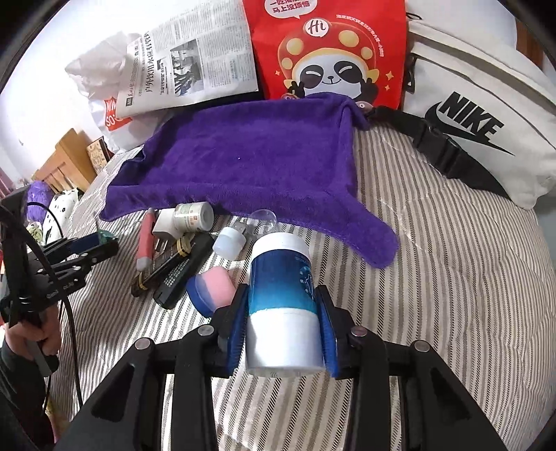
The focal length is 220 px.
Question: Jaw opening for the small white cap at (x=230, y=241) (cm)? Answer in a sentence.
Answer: The small white cap at (x=230, y=241) has a width of 2.3 cm.

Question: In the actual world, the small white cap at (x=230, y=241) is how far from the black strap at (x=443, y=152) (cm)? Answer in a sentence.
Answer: A straight line from the small white cap at (x=230, y=241) to the black strap at (x=443, y=152) would be 26.1 cm long.

